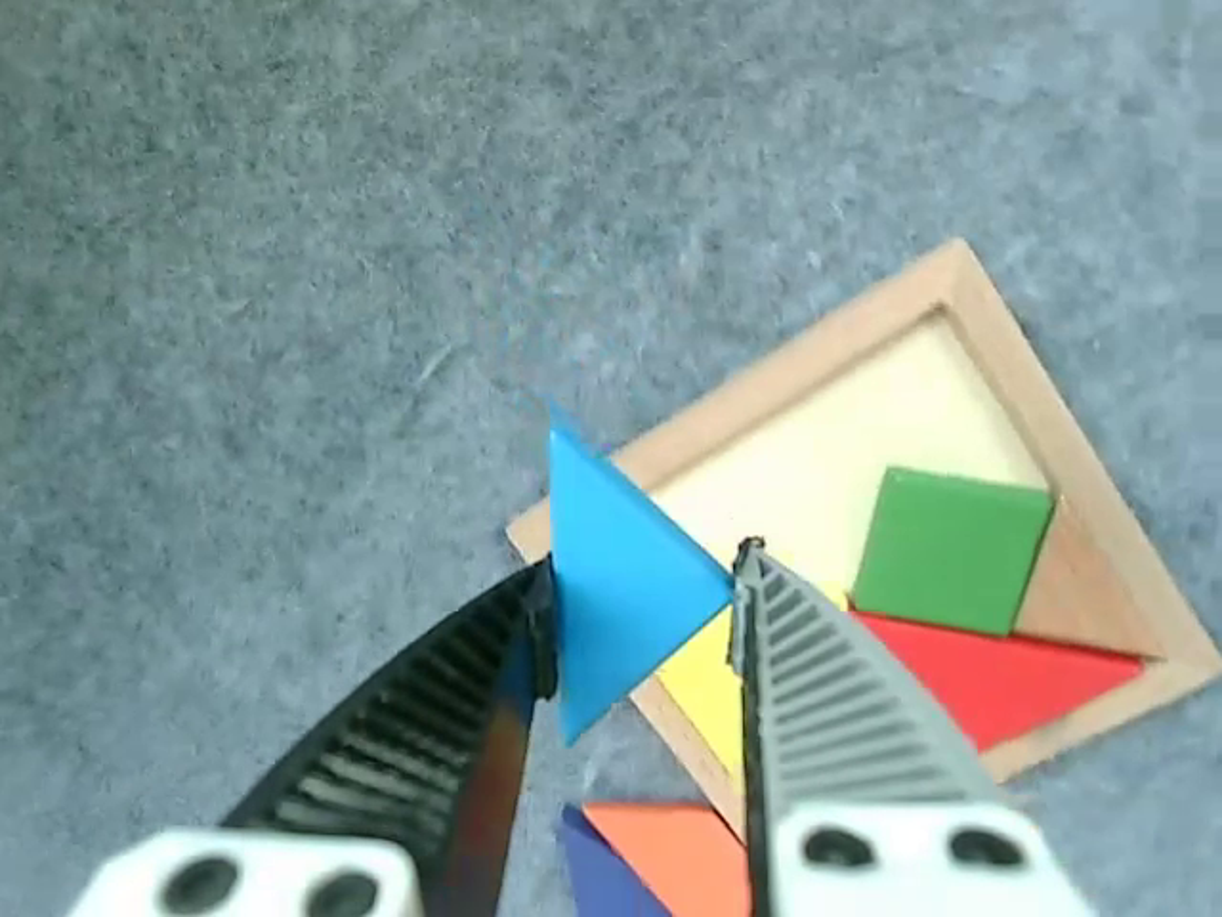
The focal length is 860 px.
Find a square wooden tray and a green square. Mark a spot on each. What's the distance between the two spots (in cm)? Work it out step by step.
Square wooden tray: at (764, 373), depth ≈ 19.4 cm
Green square: at (949, 551), depth ≈ 19.5 cm
Gap in the image plane ≈ 5.8 cm
Depth gap = 19.5 − 19.4 = 0.1 cm
Straight-line distance = √(gap in the image plane² + depth gap²) = √(5.8² + 0.1²) = 5.8 cm
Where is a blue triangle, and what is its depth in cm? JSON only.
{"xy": [621, 574], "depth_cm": 12.5}
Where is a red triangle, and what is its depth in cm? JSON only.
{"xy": [991, 679], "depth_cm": 20.2}
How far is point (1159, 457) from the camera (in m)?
0.194
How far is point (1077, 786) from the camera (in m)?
0.217
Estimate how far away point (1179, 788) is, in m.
0.214
